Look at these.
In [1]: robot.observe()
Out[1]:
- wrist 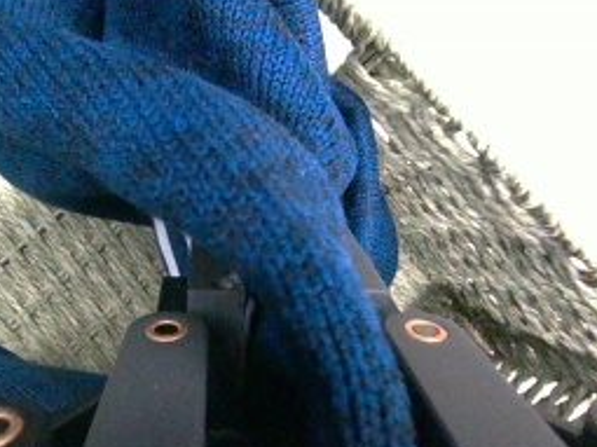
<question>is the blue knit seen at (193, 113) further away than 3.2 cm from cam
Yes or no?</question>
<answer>yes</answer>
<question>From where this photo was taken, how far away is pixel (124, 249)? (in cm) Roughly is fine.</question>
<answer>approximately 22 cm</answer>
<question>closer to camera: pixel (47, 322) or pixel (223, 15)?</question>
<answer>pixel (223, 15)</answer>
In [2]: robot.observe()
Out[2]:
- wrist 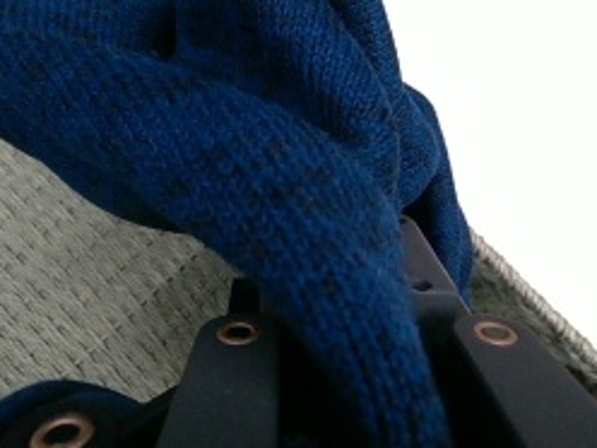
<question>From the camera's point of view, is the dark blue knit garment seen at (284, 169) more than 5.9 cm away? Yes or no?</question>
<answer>yes</answer>
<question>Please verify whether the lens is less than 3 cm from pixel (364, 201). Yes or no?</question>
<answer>no</answer>
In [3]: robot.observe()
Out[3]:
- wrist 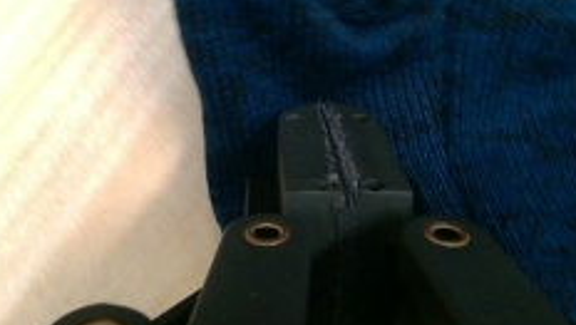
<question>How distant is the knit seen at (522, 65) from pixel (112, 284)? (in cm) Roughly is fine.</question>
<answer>approximately 9 cm</answer>
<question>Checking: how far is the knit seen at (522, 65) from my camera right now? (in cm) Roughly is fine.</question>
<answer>approximately 11 cm</answer>
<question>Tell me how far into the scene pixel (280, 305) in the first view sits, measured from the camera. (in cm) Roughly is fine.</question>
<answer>approximately 7 cm</answer>
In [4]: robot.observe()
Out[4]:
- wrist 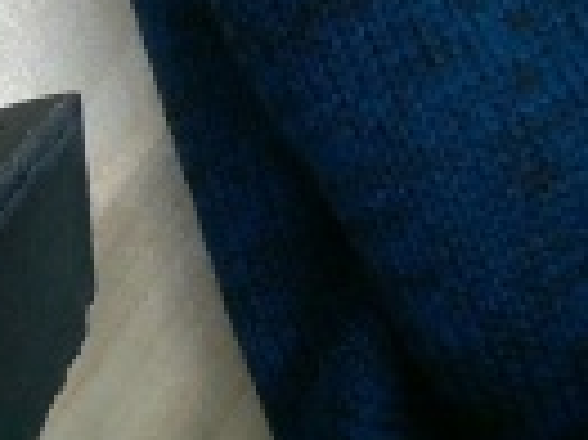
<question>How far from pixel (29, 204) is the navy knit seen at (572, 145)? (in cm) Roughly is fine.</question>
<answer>approximately 5 cm</answer>
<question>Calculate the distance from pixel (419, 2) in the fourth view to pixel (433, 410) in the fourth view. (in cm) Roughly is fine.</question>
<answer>approximately 4 cm</answer>
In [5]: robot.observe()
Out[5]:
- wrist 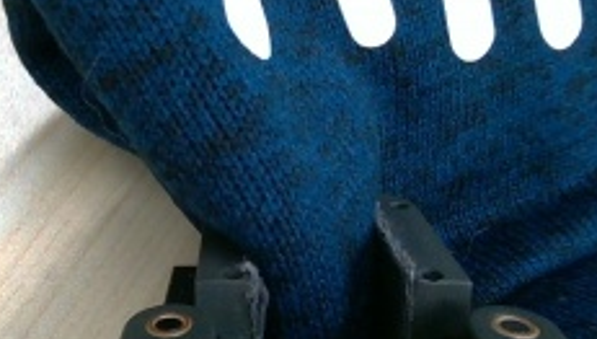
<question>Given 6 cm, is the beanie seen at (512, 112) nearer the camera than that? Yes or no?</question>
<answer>no</answer>
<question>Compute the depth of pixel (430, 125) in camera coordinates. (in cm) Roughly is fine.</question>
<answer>approximately 10 cm</answer>
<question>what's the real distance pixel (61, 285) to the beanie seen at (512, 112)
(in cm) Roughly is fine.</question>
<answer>approximately 9 cm</answer>
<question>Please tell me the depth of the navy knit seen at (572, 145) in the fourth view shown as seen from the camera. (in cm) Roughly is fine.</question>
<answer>approximately 8 cm</answer>
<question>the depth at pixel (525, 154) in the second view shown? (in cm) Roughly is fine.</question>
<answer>approximately 34 cm</answer>
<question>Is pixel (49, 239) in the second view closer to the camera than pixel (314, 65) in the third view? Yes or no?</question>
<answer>no</answer>
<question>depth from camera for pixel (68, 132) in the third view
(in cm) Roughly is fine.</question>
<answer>approximately 11 cm</answer>
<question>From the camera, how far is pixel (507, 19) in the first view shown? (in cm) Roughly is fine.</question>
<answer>approximately 28 cm</answer>
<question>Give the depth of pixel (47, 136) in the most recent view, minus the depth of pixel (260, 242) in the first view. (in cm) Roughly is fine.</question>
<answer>4 cm</answer>
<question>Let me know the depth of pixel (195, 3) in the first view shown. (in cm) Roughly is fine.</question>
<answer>approximately 9 cm</answer>
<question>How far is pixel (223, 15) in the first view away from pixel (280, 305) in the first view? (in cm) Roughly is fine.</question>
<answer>approximately 5 cm</answer>
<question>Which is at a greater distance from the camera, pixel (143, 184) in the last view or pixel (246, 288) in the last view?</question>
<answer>pixel (143, 184) in the last view</answer>
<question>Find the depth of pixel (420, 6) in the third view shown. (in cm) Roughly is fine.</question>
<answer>approximately 10 cm</answer>
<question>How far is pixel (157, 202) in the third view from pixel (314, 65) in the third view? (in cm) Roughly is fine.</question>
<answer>approximately 4 cm</answer>
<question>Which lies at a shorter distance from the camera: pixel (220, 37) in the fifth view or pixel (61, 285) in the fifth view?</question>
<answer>pixel (220, 37) in the fifth view</answer>
